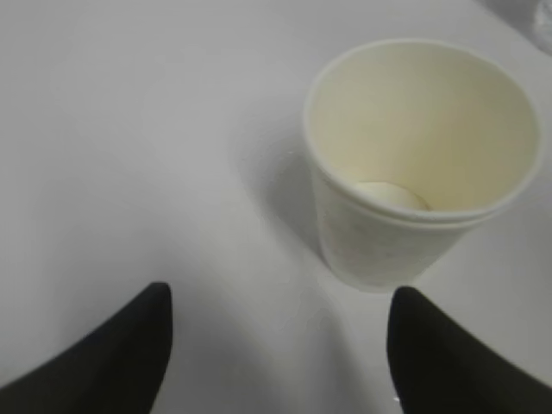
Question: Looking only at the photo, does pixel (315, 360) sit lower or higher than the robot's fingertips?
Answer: Lower.

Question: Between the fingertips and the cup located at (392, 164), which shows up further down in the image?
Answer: The fingertips.

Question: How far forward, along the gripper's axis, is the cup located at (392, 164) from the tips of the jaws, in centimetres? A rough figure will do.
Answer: 9 centimetres.

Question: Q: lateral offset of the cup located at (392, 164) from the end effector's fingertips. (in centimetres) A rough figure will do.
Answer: Right: 5 centimetres.

